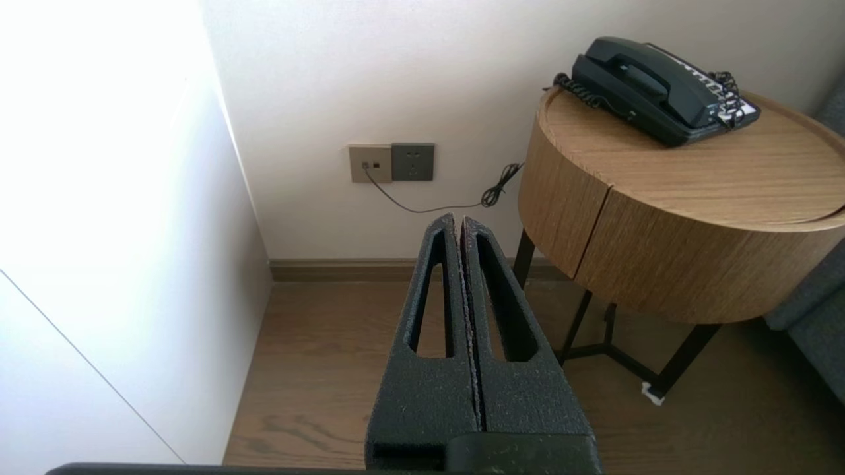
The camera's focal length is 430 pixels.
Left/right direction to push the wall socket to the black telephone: right.
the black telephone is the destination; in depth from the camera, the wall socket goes closer
